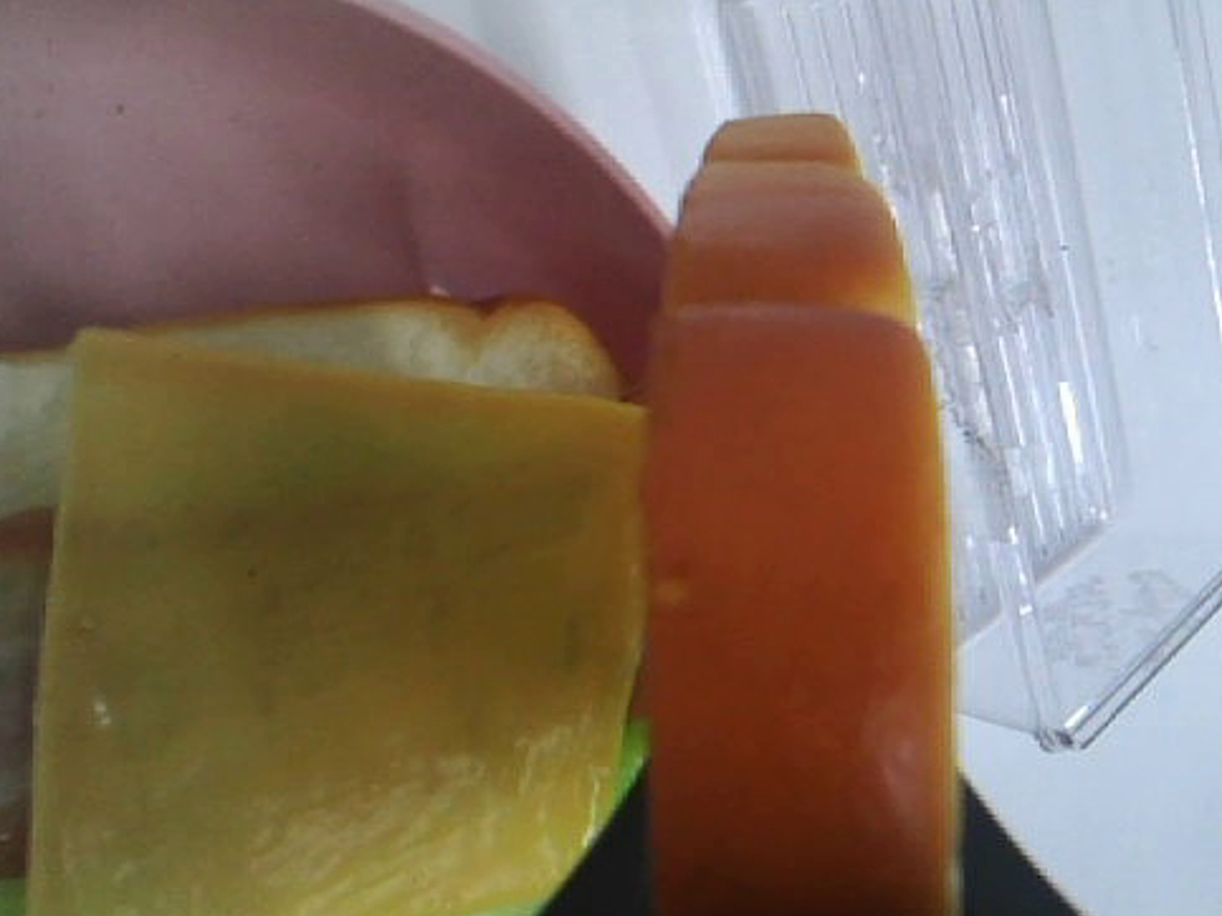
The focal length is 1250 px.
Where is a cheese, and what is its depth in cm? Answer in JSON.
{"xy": [347, 600], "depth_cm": 17.0}
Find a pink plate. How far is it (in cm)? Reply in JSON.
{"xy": [223, 135], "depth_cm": 18.2}
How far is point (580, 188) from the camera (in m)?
0.21
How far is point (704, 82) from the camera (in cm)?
26.9
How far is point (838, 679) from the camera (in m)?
0.07
